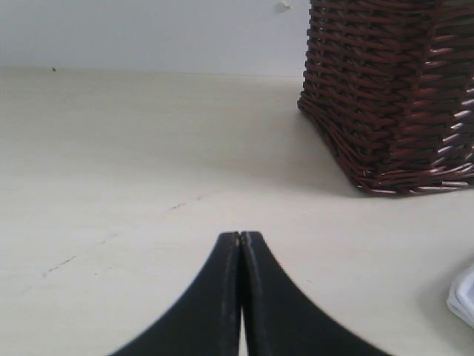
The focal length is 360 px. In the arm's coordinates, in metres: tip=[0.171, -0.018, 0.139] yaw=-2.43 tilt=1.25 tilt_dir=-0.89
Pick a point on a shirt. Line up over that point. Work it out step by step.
Shirt: at (466, 300)
Spot straight below the gripper: below the picture
Error right in the picture ≈ 0.208 m
Error up in the picture ≈ 0.094 m
Picture right, in the arm's axes = (cos(yaw), sin(yaw)) = (cos(-2.43), sin(-2.43)) = (-0.757, -0.653)
Picture up, in the arm's axes = (-sin(yaw), cos(yaw)) = (0.653, -0.757)
Move = error right * picture right + error up * picture up = 0.208 * (-0.757, -0.653) + 0.094 * (0.653, -0.757) = (-0.096, -0.207) m
Target = tip + move = (0.171, -0.018) + (-0.096, -0.207) = (0.075, -0.225) m
Distance to move = sqrt((-0.096)^2 + (-0.207)^2) = 0.228 m
Lined up already (within 0.02 m)? 0.228 >= 0.02, so no
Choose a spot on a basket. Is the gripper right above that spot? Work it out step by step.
Basket: at (392, 89)
Spot straight below the gripper: below the picture
Error right in the picture ≈ 0.154 m
Error up in the picture ≈ 0.245 m
Picture right, in the arm's axes = (cos(yaw), sin(yaw)) = (cos(-2.43), sin(-2.43)) = (-0.757, -0.653)
Picture up, in the arm's axes = (-sin(yaw), cos(yaw)) = (0.653, -0.757)
Move = error right * picture right + error up * picture up = 0.154 * (-0.757, -0.653) + 0.245 * (0.653, -0.757) = (0.043, -0.286) m
Target = tip + move = (0.171, -0.018) + (0.043, -0.286) = (0.214, -0.304) m
Distance to move = sqrt(0.043^2 + (-0.286)^2) = 0.289 m
Lined up (within 0.02 m)? 0.289 >= 0.02, so no
